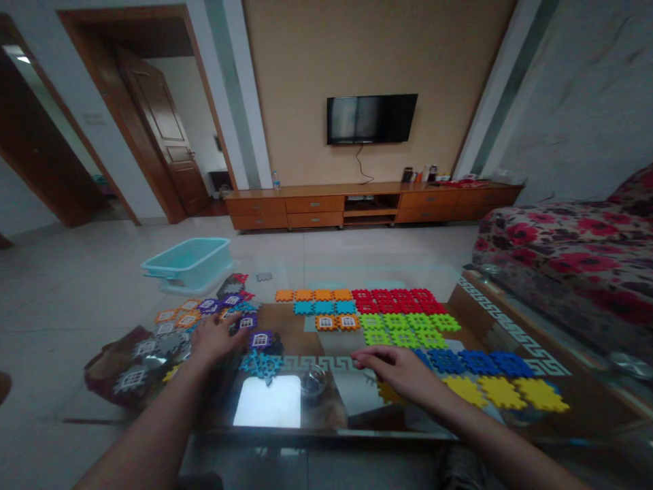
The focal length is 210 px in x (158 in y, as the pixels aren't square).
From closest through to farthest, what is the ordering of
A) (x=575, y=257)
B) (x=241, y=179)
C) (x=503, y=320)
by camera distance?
(x=503, y=320) < (x=575, y=257) < (x=241, y=179)

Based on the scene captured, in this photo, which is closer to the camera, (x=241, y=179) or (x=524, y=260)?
(x=524, y=260)

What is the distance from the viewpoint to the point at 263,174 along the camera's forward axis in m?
1.970

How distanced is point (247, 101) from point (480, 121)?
6.238 feet

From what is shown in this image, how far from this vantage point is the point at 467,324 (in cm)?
88.7

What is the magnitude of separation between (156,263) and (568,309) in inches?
59.51

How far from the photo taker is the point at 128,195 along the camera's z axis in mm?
2071

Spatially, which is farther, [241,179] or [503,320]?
[241,179]

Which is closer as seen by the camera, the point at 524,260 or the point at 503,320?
the point at 503,320

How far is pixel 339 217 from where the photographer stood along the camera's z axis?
1.955 meters

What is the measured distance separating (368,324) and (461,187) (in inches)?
78.75

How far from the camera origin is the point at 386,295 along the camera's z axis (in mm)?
621

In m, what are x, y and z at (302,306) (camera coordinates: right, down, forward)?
(-0.068, 0.220, 0.572)

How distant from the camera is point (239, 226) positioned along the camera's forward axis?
6.784 feet

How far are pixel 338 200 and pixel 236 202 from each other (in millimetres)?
953

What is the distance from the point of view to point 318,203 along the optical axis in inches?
72.75

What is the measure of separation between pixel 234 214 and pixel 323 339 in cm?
175.3

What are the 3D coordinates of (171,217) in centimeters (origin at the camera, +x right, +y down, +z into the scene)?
(-193.6, -45.4, 246.2)

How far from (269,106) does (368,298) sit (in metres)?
2.049

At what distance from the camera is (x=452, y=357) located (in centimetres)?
45.0

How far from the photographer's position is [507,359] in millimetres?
448

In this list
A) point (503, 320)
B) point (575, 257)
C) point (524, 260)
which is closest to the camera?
point (503, 320)

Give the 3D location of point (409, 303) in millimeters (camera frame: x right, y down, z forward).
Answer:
(222, 210, 591)
